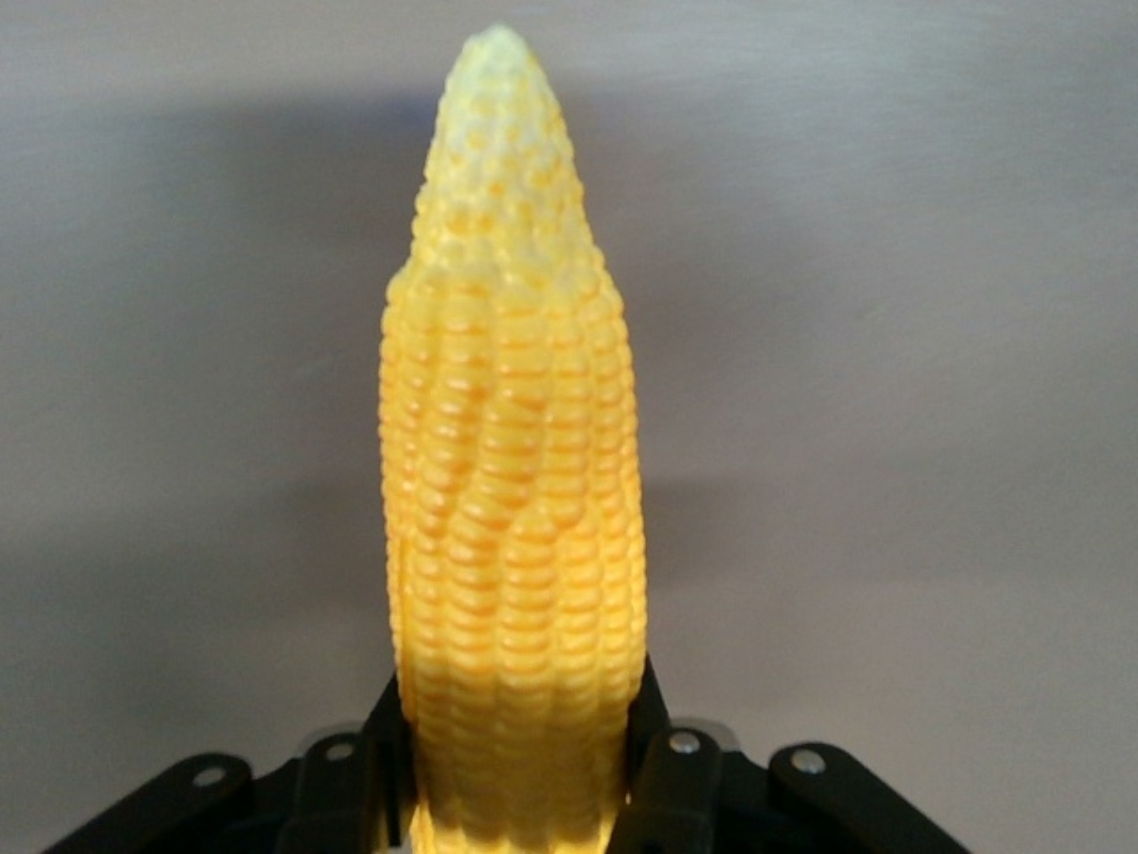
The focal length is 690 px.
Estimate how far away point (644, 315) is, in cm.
16.6
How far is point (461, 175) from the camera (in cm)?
10.6
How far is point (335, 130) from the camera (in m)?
0.153
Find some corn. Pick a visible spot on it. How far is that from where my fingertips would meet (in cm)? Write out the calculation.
Where the fingertips would meet: pixel (528, 680), depth ≈ 16.4 cm
Corn: pixel (507, 404), depth ≈ 10.5 cm
Forward = object depth - fingertip depth = 10.5 - 16.4 = -5.9 cm
Right of the fingertips ≈ 0.1 cm
Down from the fingertips ≈ -6.4 cm
Straight-line distance = √(forward² + right² + down²) = √((-5.9)² + 0.1² + (-6.4)²) = 8.7 cm
